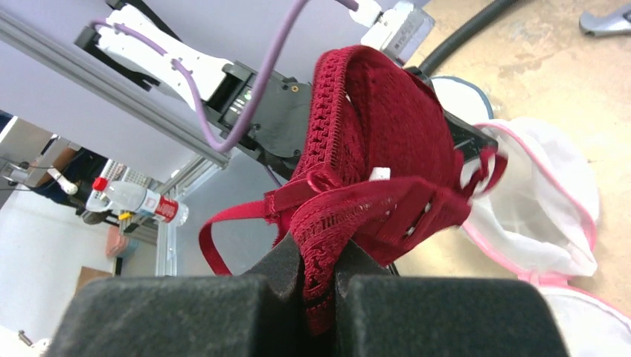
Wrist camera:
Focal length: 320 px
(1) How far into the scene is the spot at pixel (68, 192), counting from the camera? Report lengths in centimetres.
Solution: That's 142.3 cm.
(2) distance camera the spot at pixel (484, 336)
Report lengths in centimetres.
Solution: Depth: 3.1 cm.
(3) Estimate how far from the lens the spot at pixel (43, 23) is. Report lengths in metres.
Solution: Close to 0.556 m.
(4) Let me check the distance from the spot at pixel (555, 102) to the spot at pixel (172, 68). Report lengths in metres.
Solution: 0.490 m or so.
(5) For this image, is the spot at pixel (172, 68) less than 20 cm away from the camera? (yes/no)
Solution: No.
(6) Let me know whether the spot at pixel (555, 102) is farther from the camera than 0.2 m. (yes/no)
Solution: Yes.
